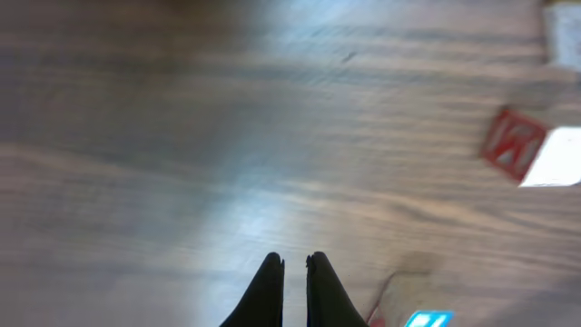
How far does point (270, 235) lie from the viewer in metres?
0.17

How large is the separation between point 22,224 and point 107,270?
0.05 metres

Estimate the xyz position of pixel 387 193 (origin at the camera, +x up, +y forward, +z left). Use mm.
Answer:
(-17, 169, -55)

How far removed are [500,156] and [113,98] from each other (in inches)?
7.27

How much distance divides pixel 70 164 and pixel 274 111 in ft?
0.32

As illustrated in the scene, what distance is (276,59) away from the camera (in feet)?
0.41

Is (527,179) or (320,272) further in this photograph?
(527,179)

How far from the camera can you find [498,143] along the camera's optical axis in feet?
0.49

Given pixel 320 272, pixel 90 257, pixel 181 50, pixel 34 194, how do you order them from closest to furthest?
pixel 320 272
pixel 181 50
pixel 34 194
pixel 90 257

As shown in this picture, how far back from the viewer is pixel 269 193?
0.16 metres

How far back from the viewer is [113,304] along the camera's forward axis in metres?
0.18

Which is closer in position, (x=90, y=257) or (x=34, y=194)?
(x=34, y=194)

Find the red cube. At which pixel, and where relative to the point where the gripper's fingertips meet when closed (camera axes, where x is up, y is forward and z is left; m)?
(513,143), offset (0.044, 0.047, -0.109)

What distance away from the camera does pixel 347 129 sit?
145 mm

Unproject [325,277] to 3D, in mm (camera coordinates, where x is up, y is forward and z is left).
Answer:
(-29, 75, -9)

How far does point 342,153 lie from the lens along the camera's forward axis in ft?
0.50

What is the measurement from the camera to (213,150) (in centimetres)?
14.1

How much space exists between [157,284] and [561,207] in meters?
0.27
